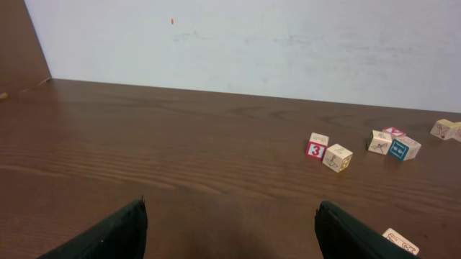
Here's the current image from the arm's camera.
Question: If I'm looking through this camera, how far away is the number-four block at [318, 144]?
(1) 185mm
(2) 385mm
Answer: (2) 385mm

Question: The number-four block at [318, 144]: how wide?
(1) 28mm
(2) 16mm
Answer: (1) 28mm

